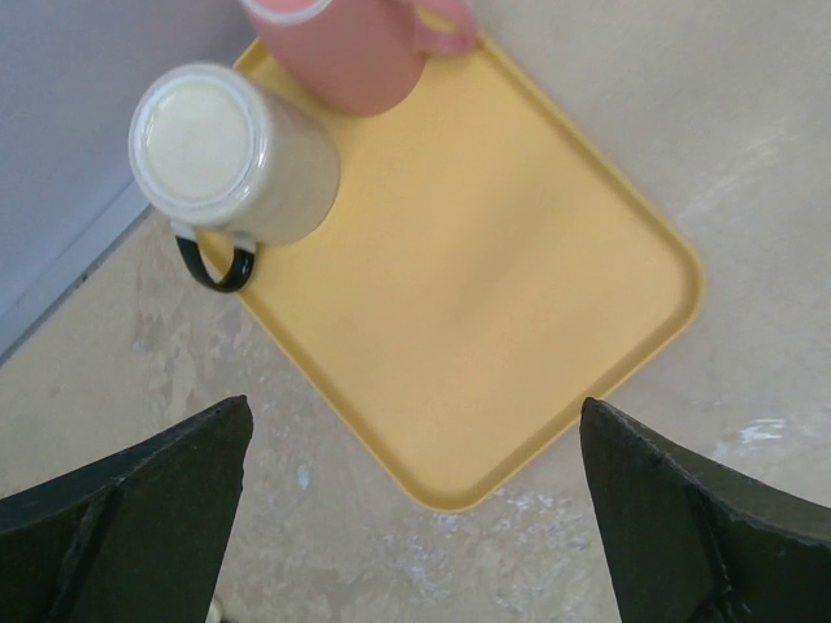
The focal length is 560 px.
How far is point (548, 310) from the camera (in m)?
0.334
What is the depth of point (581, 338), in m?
0.331
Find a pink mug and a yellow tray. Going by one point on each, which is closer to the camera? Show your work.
Pink mug: pixel (353, 46), depth ≈ 27.0 cm
Yellow tray: pixel (491, 282), depth ≈ 34.0 cm
Comparison: 27.0 < 34.0
Closer to the camera: pink mug
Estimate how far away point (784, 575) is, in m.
0.061
